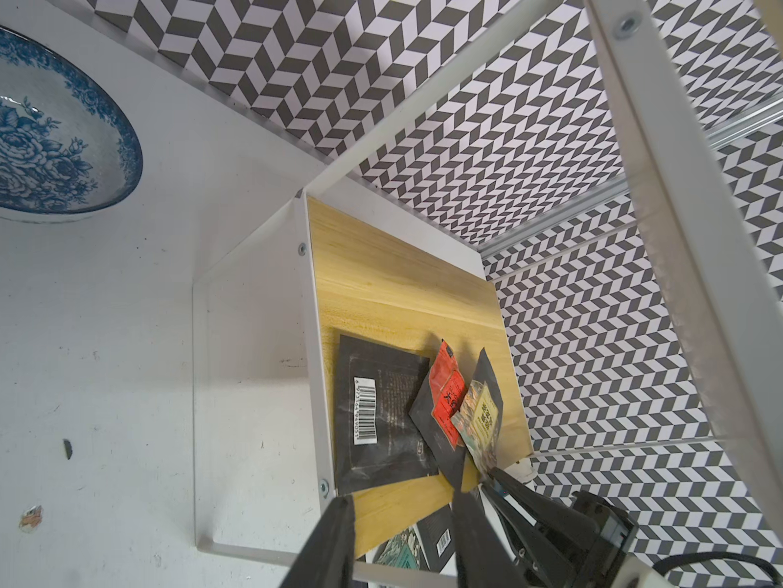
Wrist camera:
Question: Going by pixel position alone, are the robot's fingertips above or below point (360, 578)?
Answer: In the camera image, the robot's fingertips are above point (360, 578).

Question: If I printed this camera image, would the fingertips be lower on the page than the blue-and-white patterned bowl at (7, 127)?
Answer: Yes.

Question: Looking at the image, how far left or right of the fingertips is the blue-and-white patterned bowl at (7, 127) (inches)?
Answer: Just about 9.9 in left.

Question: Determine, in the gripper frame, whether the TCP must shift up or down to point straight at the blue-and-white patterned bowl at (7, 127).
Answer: Shift up.

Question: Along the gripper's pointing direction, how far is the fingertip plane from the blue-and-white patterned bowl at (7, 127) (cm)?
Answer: Approximately 18.5 cm.

